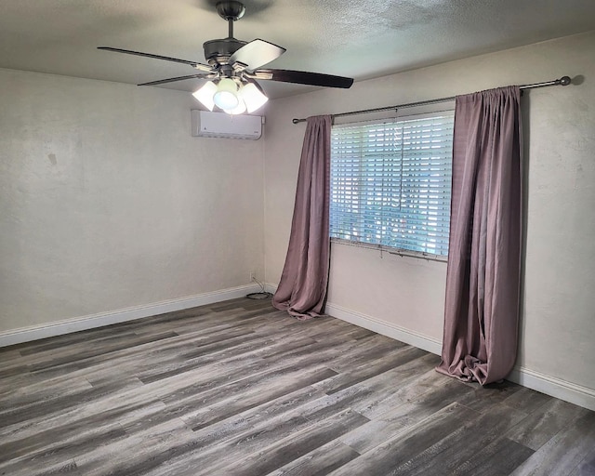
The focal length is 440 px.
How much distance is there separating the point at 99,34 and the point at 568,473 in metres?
3.60

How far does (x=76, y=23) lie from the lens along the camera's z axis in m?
2.50

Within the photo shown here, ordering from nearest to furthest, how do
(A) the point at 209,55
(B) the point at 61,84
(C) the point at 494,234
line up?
(A) the point at 209,55 < (C) the point at 494,234 < (B) the point at 61,84

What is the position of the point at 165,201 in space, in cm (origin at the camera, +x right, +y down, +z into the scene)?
(-139, -39, 467)

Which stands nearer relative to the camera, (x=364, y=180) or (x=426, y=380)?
(x=426, y=380)

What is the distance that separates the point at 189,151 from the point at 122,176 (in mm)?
766

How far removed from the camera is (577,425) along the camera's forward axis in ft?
8.80

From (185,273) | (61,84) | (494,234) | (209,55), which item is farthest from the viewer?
(185,273)

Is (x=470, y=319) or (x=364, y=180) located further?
(x=364, y=180)

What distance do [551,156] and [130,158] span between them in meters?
3.66

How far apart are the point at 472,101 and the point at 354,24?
1215 mm

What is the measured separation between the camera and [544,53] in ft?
9.51

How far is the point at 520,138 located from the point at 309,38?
1.56 metres

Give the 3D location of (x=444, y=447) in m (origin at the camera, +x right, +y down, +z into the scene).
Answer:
(0.82, 1.17, 2.46)

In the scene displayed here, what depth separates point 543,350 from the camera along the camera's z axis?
3066 millimetres

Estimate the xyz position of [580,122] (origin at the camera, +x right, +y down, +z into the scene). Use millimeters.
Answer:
(1784, -729, 2781)

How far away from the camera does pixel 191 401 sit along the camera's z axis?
2953 millimetres

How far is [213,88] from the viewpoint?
2.56m

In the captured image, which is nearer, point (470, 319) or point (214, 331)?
point (470, 319)

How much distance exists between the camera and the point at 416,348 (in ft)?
12.6

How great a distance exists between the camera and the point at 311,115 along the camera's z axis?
4668 mm

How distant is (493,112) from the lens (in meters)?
3.09

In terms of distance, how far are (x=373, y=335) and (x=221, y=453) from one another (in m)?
2.10
